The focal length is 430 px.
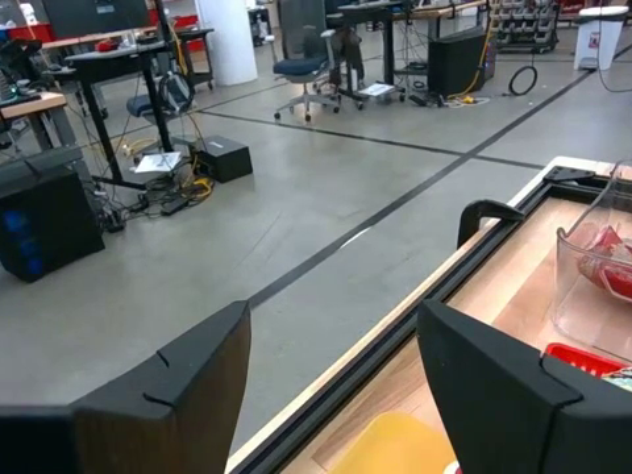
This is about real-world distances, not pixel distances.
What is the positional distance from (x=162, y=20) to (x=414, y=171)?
6.369 feet

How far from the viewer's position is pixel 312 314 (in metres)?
1.765

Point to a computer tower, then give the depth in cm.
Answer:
(25, 224), 207.6 cm

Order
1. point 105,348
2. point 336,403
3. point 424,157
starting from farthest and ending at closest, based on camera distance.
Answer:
1. point 424,157
2. point 105,348
3. point 336,403

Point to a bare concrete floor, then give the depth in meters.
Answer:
(204, 250), 2.292 meters

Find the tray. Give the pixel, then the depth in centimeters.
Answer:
(400,445), 27.5 centimeters

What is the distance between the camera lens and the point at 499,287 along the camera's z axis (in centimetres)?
50.1

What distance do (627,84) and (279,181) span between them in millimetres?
3608

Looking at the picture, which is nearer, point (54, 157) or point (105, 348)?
point (105, 348)

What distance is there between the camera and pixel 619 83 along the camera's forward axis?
4.261 meters

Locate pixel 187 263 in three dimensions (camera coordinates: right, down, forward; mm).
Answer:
(-673, 141, 2202)

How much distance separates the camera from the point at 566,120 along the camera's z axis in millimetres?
3514

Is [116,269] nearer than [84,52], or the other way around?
[116,269]

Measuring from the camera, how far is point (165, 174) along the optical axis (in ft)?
10.202

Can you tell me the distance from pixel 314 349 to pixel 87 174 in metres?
1.706

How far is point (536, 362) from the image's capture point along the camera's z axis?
0.235 ft

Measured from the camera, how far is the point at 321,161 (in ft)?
10.717

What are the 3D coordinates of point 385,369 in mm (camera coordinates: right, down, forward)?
(66, 127, 411)

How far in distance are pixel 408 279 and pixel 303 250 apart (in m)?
0.570

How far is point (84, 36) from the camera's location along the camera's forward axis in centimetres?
244.1
